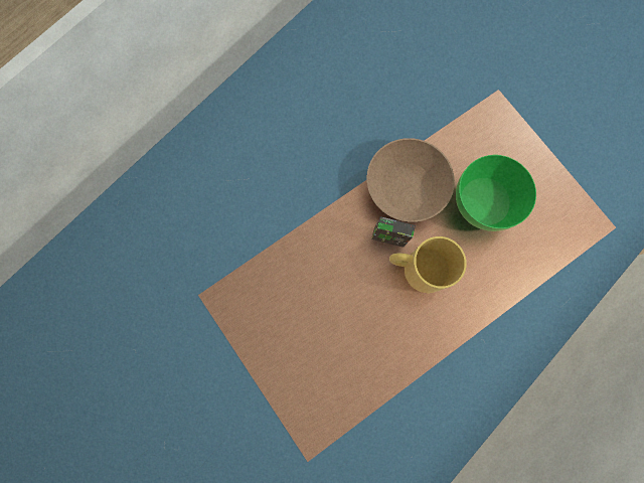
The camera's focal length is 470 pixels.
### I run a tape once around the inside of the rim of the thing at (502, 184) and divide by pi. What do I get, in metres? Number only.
0.108

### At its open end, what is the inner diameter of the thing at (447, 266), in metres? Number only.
0.066

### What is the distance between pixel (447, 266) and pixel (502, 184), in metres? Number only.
0.156

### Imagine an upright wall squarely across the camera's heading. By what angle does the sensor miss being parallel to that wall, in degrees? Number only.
78

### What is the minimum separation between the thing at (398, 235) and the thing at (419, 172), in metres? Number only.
0.011

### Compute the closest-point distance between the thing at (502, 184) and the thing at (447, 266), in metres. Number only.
0.050

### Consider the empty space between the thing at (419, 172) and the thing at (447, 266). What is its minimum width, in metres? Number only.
0.033

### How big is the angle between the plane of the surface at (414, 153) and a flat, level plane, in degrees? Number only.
48

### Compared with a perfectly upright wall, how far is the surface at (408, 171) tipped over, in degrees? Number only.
90

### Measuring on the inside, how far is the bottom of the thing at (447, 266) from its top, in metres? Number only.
0.076

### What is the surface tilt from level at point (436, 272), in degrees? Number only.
0

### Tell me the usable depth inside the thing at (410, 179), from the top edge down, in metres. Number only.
0.032

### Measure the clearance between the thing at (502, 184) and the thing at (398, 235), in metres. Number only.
0.079

